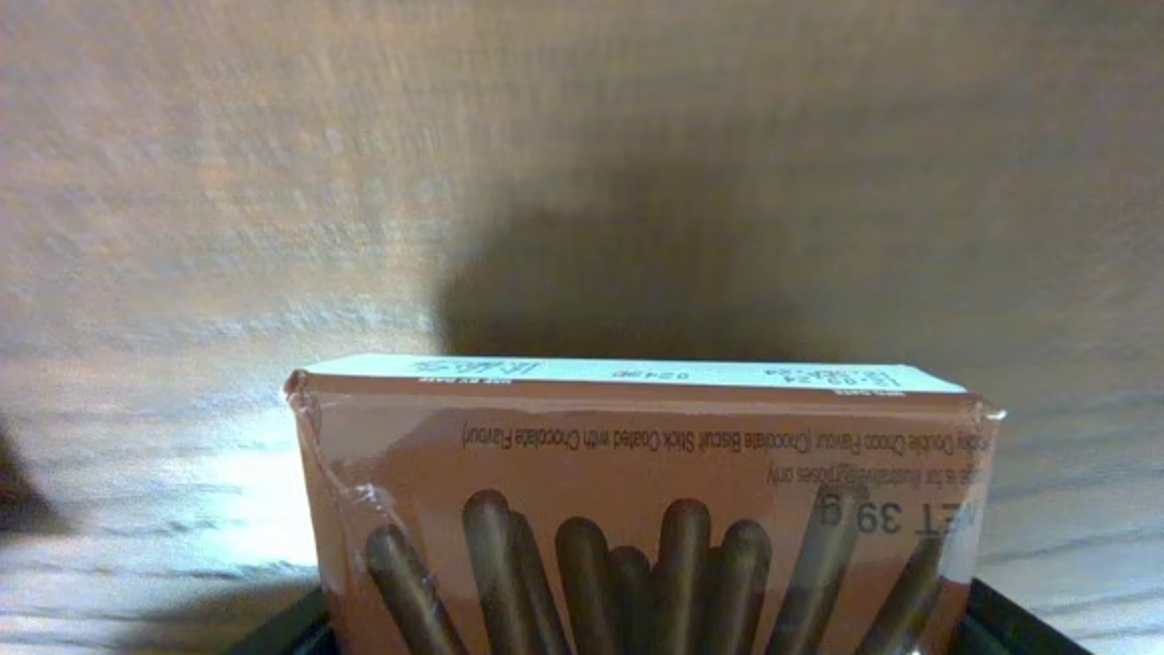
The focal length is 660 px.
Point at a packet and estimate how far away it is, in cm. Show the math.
Location: (641, 541)
Opposite edges: (317, 539), (977, 539)
Span in the image = 977 − 317 = 660 px
Physical span ≈ 7.0 cm
Depth = focal length × physical span ÷ span in the image = 660 × 7.0 ÷ 660 = 7.0 cm
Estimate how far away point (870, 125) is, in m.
0.095
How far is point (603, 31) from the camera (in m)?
0.093
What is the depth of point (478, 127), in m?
0.096
